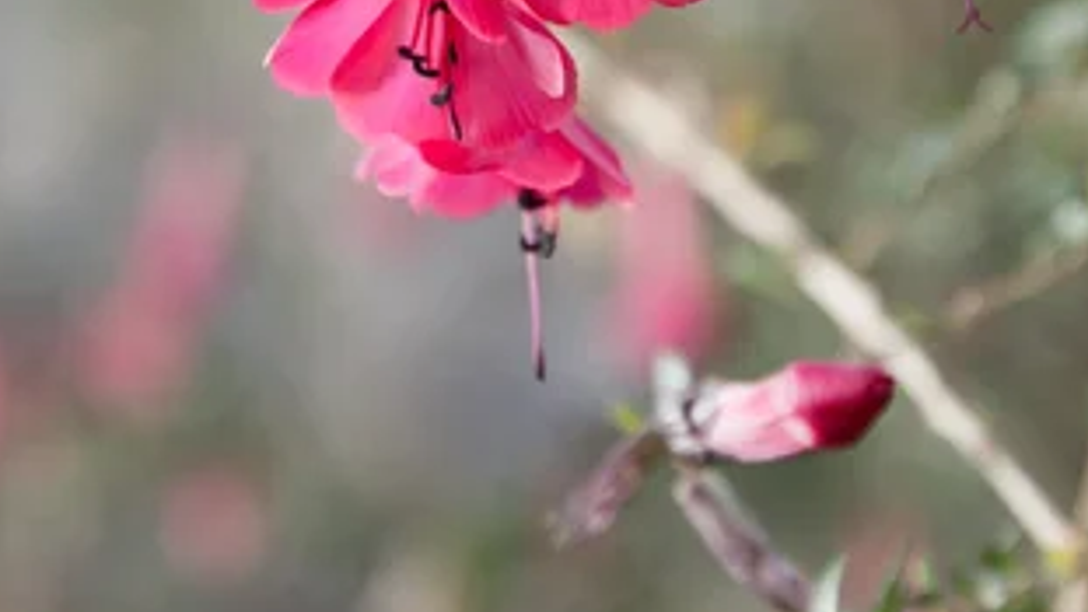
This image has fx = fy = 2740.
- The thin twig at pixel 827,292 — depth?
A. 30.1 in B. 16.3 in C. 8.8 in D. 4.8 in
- B. 16.3 in
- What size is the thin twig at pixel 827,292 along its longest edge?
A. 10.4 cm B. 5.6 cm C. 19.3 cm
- A. 10.4 cm
